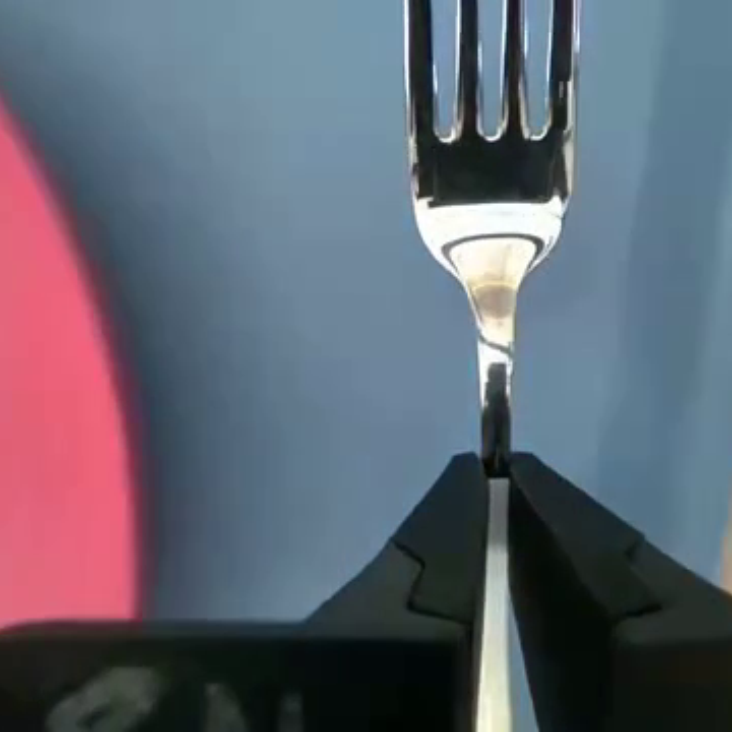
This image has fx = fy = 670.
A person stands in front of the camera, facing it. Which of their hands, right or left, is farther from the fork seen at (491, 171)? Right.
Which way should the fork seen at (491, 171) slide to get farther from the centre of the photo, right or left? Right.
